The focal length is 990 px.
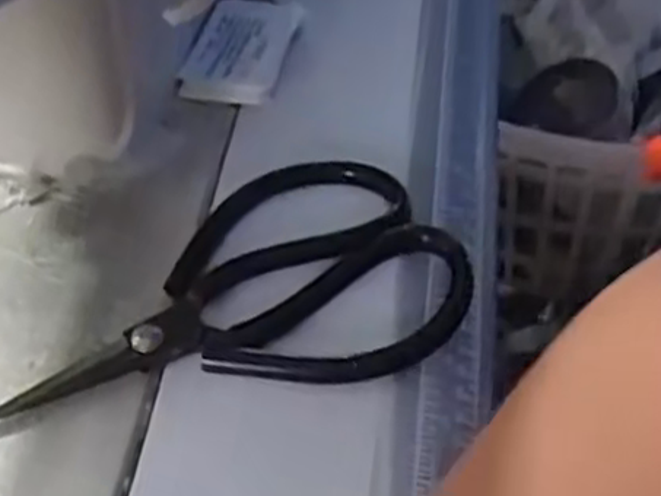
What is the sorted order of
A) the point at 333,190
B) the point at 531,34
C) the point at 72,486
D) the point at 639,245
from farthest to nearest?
1. the point at 531,34
2. the point at 639,245
3. the point at 333,190
4. the point at 72,486

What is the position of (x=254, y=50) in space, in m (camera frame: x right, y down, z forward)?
(-0.036, -0.095, 0.470)

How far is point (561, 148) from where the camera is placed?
61.5cm

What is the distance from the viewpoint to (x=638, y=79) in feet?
2.267

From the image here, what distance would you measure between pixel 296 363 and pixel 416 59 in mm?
458

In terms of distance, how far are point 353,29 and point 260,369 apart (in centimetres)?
41.3

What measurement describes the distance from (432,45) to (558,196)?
165 mm

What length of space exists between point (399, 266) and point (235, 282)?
0.063 meters

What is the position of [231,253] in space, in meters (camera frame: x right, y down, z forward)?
(-0.039, 0.002, 0.383)

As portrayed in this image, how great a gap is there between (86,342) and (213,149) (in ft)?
0.407

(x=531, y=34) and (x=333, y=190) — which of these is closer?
(x=333, y=190)

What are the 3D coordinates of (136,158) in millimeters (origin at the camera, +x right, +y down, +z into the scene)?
(-84, -39, 422)

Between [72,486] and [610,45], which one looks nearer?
[72,486]

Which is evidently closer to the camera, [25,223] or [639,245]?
[25,223]

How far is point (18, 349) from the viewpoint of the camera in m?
0.364

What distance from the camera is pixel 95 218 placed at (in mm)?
407

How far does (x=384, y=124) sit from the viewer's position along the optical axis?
0.812 m

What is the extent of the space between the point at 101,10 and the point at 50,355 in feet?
0.424

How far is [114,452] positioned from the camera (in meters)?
0.332

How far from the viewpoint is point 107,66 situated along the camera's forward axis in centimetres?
37.9

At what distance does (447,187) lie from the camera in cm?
90.1

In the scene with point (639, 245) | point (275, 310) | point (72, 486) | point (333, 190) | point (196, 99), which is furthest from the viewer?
point (639, 245)

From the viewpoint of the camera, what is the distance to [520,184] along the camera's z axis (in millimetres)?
692
